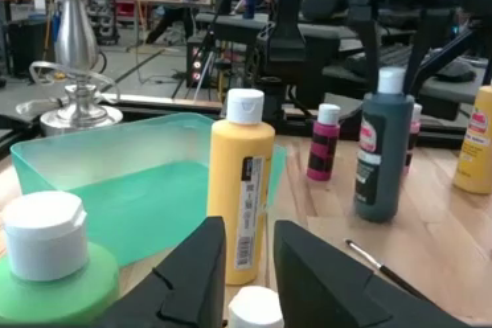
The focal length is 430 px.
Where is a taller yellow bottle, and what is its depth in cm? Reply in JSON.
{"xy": [241, 132], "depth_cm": 32.0}
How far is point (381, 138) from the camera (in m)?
0.44
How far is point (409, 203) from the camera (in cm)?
53.0
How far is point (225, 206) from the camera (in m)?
0.34
